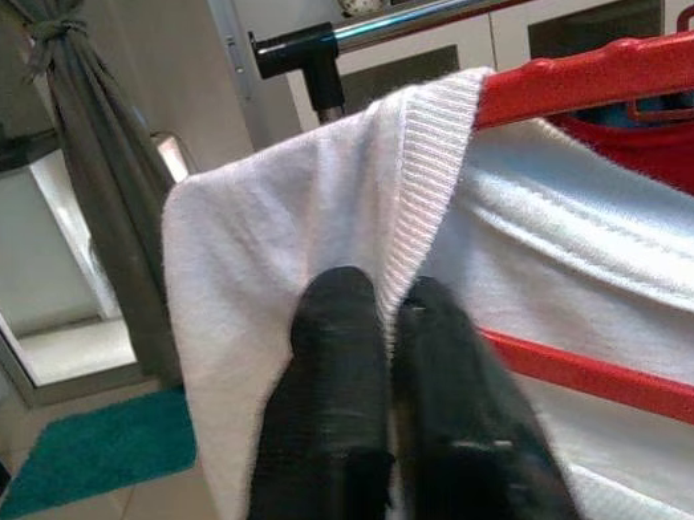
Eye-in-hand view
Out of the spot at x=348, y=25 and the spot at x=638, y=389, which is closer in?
the spot at x=638, y=389

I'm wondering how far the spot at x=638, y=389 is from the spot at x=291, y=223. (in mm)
approx. 69mm

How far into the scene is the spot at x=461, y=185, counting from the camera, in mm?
approx. 98mm

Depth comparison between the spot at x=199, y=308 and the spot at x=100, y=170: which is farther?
the spot at x=100, y=170

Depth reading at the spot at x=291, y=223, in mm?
approx. 106mm

